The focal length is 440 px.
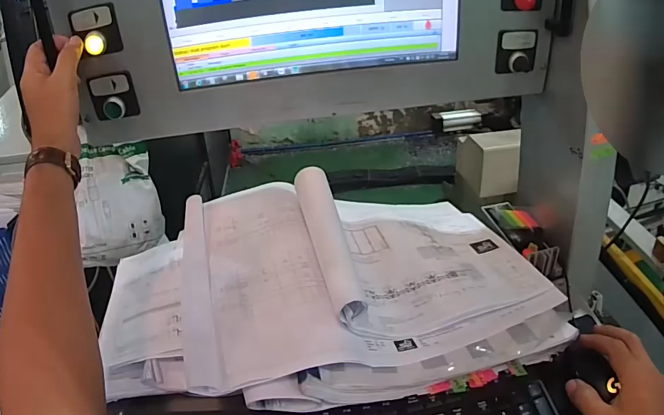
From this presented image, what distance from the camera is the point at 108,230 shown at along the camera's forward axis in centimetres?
70.1

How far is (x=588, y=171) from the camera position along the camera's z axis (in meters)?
0.490

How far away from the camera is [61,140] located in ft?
1.175

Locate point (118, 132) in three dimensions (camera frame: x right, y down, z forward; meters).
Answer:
(-0.267, -0.088, 0.499)

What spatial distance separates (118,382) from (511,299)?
0.455m

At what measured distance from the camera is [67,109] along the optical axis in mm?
360

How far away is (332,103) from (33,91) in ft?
1.120

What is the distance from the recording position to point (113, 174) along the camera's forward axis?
71.2 cm

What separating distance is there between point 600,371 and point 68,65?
2.058 ft

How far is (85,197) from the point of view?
677mm

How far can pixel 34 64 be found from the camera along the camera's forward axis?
0.364 meters

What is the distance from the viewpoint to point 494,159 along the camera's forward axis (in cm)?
149.9

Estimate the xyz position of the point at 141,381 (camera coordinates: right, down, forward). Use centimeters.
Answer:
(-19.7, 19.1, 40.9)

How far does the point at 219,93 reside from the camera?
518mm

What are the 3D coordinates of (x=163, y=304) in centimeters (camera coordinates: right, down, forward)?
(-20.8, 12.6, 51.4)
